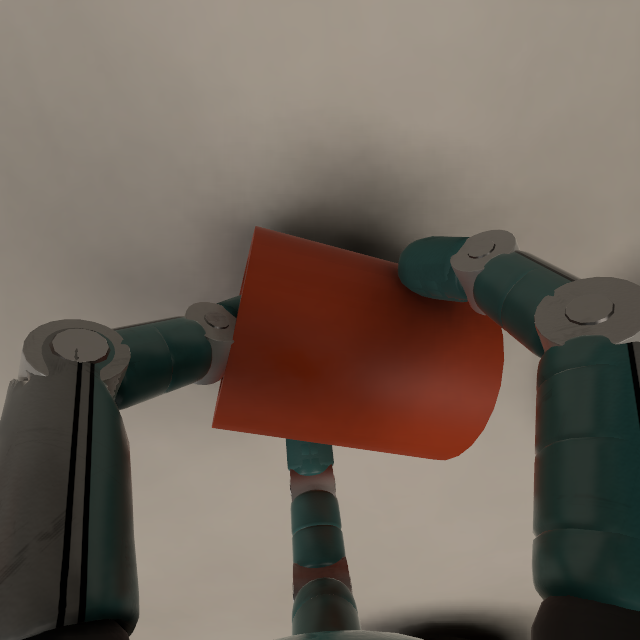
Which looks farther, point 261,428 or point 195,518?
point 195,518

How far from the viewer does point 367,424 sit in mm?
113

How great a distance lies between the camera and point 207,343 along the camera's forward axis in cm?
9.4

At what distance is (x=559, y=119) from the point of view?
0.14 m

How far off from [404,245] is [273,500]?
18.3 centimetres

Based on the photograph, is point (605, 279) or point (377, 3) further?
point (377, 3)

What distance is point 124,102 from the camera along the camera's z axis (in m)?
0.13

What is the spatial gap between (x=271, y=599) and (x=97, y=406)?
334 mm

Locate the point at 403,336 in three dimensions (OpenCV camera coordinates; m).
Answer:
(0.024, 0.005, 0.109)

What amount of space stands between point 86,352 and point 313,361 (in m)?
0.05

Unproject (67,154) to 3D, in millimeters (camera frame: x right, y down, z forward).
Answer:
(-89, -58, 135)

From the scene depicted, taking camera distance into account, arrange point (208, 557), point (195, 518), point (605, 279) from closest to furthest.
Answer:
point (605, 279), point (195, 518), point (208, 557)

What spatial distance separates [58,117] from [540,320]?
15.7 centimetres

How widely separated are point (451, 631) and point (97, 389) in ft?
1.46

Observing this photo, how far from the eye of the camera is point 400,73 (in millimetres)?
126

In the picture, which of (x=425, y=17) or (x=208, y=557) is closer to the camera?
(x=425, y=17)

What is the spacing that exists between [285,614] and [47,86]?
1.302ft

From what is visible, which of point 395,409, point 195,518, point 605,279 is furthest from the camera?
point 195,518

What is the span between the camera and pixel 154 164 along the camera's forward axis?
138 mm

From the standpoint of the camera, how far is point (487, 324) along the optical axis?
4.71 inches

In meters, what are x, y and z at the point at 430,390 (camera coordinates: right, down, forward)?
(0.032, 0.020, 0.111)

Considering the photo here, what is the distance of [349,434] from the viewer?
0.383 feet

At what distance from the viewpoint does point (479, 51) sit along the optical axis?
0.12 m
